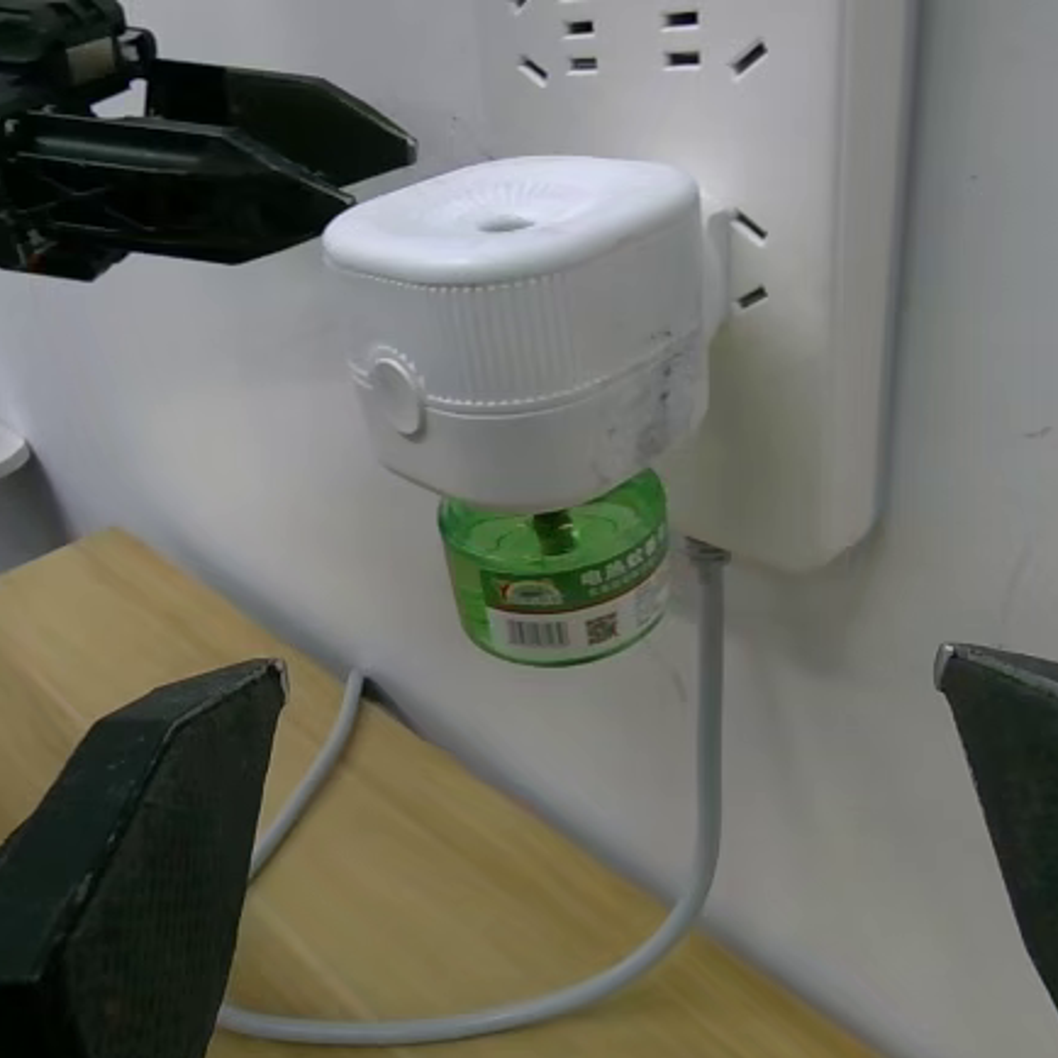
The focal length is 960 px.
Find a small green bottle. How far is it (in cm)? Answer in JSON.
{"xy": [559, 586], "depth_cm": 17.2}
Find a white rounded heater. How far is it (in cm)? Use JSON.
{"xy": [525, 315], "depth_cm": 13.5}
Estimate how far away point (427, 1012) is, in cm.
32.7
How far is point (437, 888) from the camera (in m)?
0.369
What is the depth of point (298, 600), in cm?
49.0
